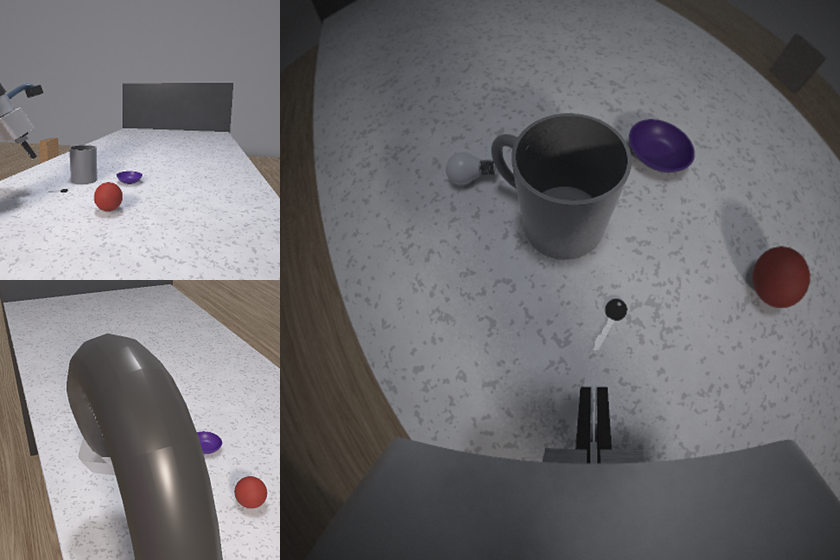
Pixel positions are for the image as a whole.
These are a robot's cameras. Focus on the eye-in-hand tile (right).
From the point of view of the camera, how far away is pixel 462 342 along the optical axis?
0.827 ft

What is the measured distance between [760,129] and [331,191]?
25.13 inches

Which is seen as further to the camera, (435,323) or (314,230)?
(314,230)

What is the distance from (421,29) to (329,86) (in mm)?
219

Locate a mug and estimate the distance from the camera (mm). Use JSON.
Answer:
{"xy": [569, 172], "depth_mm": 267}

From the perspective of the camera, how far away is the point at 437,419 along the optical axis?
233mm

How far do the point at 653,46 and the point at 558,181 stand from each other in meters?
0.38

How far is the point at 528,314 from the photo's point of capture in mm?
260

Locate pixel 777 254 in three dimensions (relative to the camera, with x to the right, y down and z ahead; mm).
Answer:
(212, -25, 226)

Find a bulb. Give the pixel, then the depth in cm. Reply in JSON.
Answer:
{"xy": [468, 168], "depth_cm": 26.7}

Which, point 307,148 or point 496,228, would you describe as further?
point 307,148

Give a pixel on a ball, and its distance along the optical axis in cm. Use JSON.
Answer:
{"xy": [781, 276], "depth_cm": 21.7}

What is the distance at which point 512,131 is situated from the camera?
315mm

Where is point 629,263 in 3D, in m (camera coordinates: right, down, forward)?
(0.067, -0.015, 0.275)

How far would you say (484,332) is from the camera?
255mm

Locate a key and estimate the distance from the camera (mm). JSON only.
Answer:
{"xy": [613, 317], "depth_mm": 258}

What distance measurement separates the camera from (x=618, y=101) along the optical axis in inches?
13.19

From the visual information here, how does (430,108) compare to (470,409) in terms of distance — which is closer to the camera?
(470,409)

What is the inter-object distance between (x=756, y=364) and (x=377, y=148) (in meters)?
0.53

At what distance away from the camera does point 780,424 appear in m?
0.23

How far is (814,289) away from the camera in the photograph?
0.28m

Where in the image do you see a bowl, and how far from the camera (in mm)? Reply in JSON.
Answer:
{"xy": [662, 146], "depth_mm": 312}
